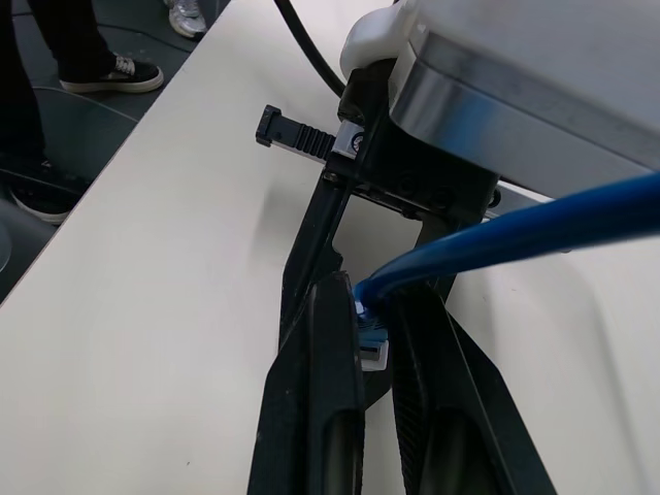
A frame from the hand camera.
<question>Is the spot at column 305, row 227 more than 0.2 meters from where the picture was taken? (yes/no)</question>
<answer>no</answer>
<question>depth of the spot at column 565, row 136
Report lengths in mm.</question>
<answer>68 millimeters</answer>
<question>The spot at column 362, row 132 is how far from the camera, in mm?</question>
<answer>115 millimeters</answer>
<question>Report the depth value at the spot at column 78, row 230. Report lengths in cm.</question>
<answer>17.1 centimeters</answer>
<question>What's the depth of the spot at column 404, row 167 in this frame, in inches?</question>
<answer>4.5 inches</answer>
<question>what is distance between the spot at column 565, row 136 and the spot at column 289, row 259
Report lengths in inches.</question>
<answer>3.1 inches</answer>
